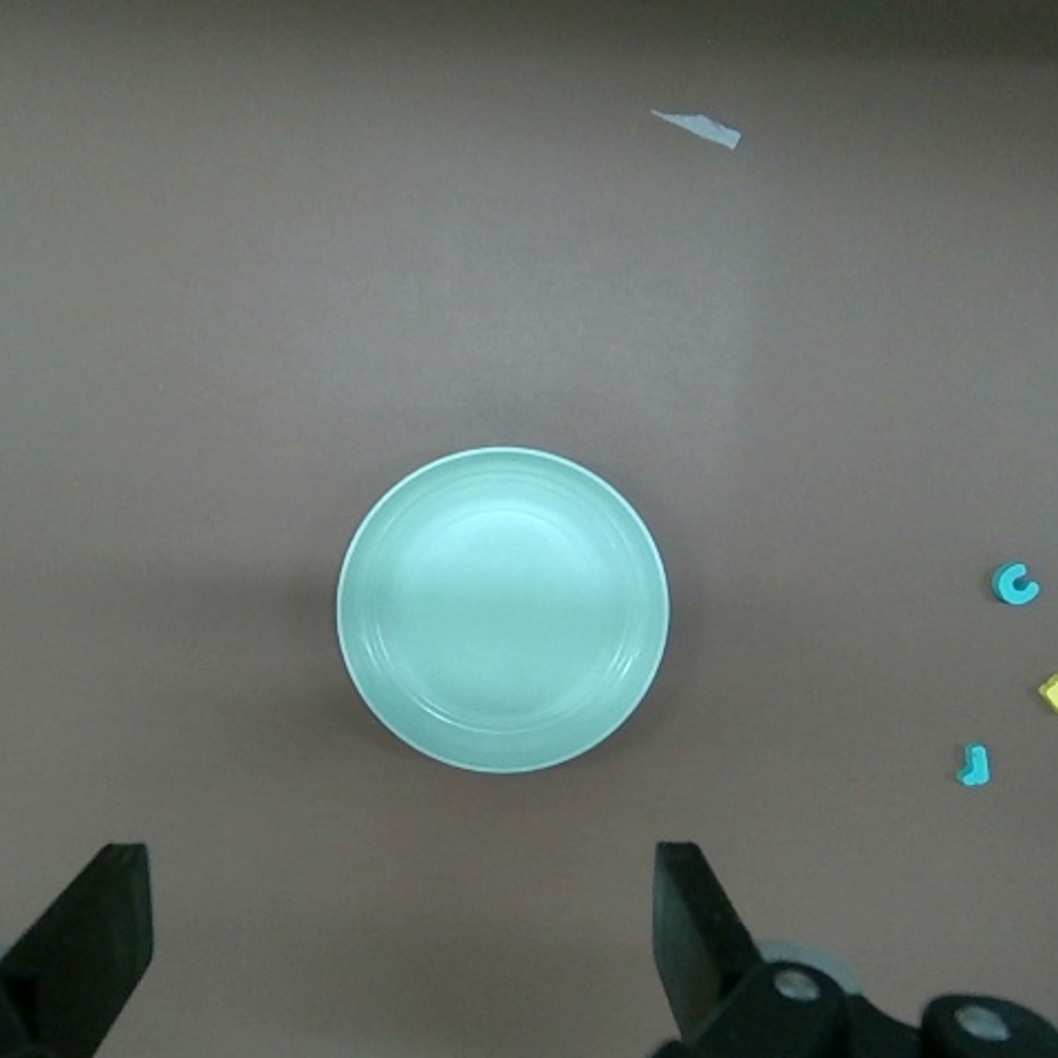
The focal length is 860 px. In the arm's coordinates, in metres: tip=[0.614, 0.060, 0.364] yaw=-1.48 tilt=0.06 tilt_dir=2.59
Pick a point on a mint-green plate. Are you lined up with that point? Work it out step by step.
Mint-green plate: pixel (503, 583)
Spot straight below the gripper: (462, 560)
Gap right in the image ≈ 0.025 m
Gap up in the image ≈ -0.014 m
Image right, in the arm's axes = (cos(yaw), sin(yaw)) = (cos(-1.48), sin(-1.48)) = (0.091, -0.996)
Image up, in the arm's axes = (-sin(yaw), cos(yaw)) = (0.996, 0.091)
Move = gap right × image right + gap up × image up = 0.025 × (0.091, -0.996) + (-0.014) × (0.996, 0.091) = (-0.012, -0.026) m
Target = tip + move = (0.614, 0.060) + (-0.012, -0.026) = (0.602, 0.034) m
Distance to move = √((-0.012)² + (-0.026)²) = 0.029 m
Lined up (within 0.02 m)? 0.029 ≥ 0.02, so no
